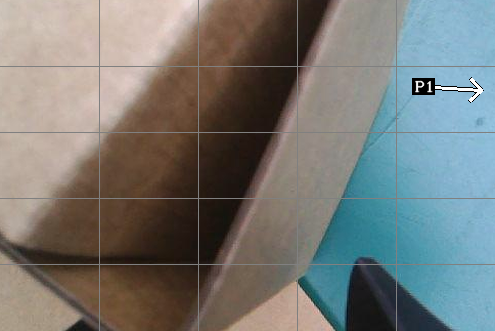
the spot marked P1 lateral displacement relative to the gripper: Right 10.3cm
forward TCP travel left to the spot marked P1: 12.9cm
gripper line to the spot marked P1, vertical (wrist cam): Up 2.0cm
